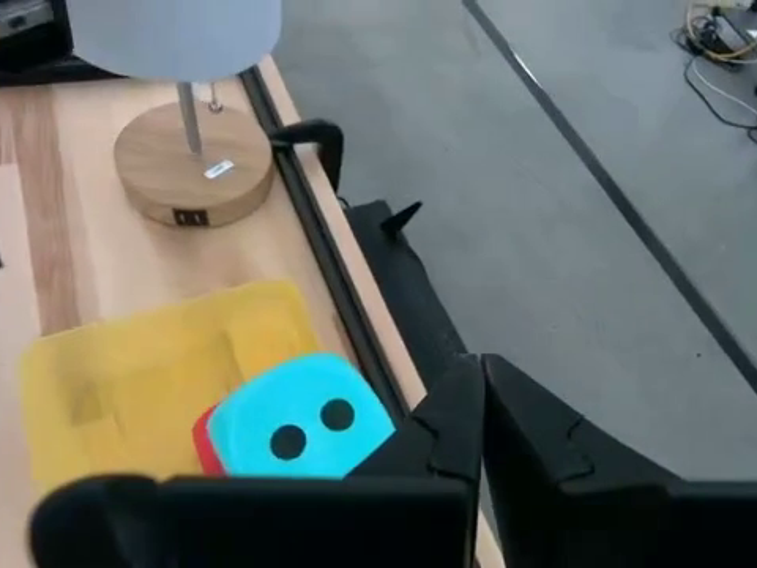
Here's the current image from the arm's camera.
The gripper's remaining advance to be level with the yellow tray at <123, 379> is 25 cm.
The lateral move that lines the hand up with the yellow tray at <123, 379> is 25 cm to the left.
